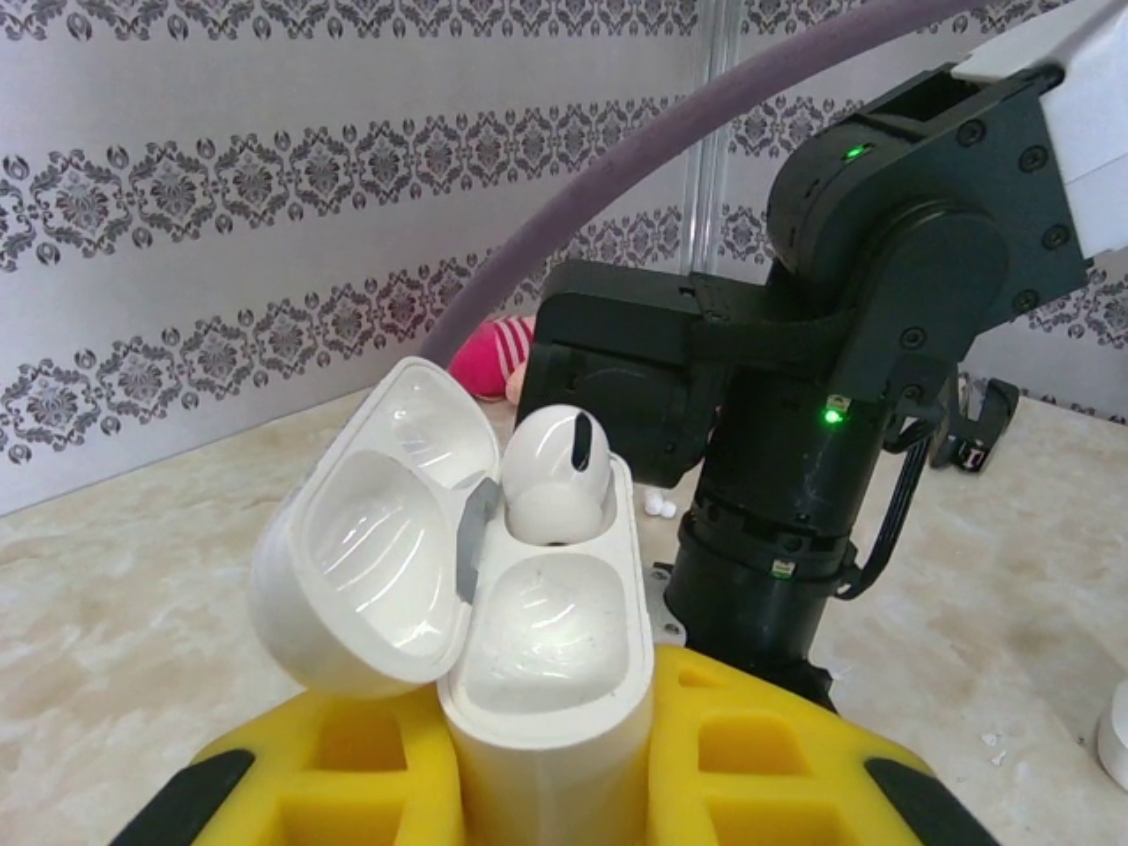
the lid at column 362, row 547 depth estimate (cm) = 7.3
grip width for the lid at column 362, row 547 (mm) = 21
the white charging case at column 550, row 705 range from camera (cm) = 6.8
